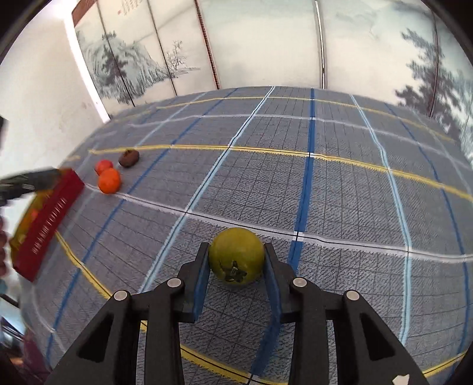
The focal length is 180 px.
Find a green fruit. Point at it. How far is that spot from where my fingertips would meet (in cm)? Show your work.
Where the fingertips would meet: at (236, 252), depth ≈ 12.9 cm
Green fruit: at (237, 250), depth ≈ 10.1 cm
Forward = object depth − fingertip depth = 10.1 − 12.9 = -2.8 cm
Right of the fingertips ≈ 0.0 cm
Down from the fingertips ≈ -0.9 cm
Distance = √(forward² + right² + down²) = √((-2.8)² + 0.0² + (-0.9)²) = 2.9 cm
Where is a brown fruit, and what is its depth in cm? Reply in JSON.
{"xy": [130, 157], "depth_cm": 25.6}
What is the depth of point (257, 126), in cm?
26.5
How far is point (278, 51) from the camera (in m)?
0.545
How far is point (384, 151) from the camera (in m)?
0.182
